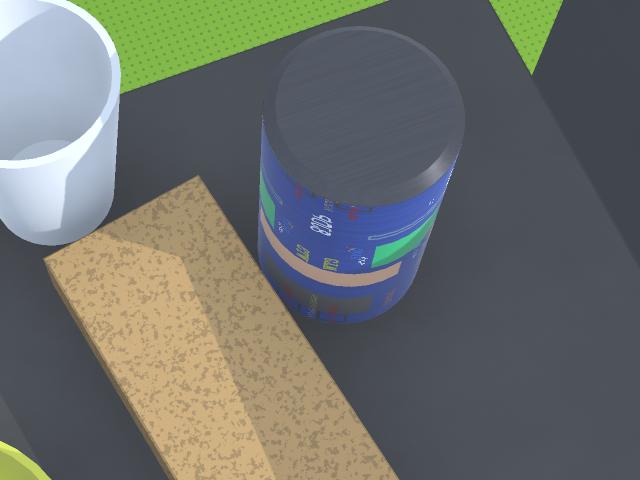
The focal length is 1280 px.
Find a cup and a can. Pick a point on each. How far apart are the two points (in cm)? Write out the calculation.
Cup: pixel (52, 113), depth ≈ 51.5 cm
Can: pixel (353, 169), depth ≈ 40.2 cm
Gap across the image ≈ 12.2 cm
Depth gap = 51.5 − 40.2 = 11.3 cm
Total distance = √(gap across the image² + depth gap²) = √(12.2² + 11.3²) = 16.6 cm
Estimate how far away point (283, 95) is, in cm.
41.1
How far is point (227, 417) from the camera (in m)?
0.464
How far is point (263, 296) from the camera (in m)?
0.483
